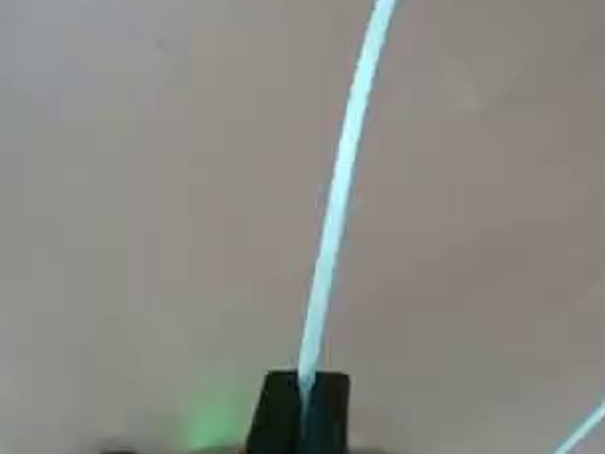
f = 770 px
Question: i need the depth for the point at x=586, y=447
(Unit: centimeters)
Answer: 55.5 centimeters

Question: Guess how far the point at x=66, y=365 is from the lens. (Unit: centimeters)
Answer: 64.8 centimeters

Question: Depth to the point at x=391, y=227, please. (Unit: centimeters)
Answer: 52.0 centimeters

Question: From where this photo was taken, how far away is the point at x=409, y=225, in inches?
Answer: 20.3 inches

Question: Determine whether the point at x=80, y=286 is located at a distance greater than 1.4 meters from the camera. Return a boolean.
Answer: false

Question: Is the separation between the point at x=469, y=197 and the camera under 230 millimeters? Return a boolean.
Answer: false

